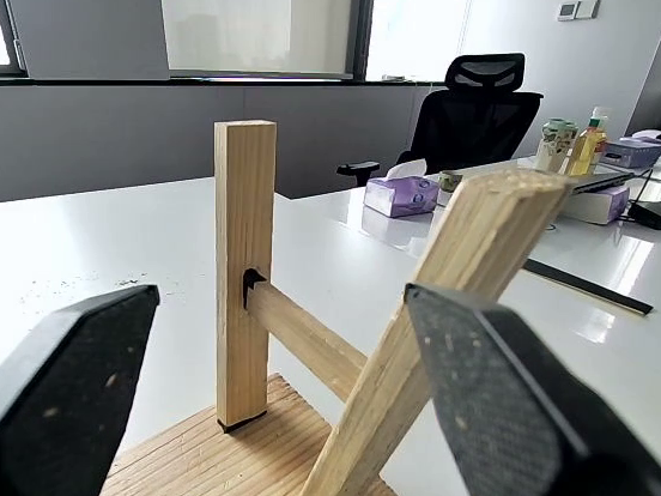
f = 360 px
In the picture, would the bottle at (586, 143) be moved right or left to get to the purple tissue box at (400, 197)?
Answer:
left
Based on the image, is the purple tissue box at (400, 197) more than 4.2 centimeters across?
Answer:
Yes.
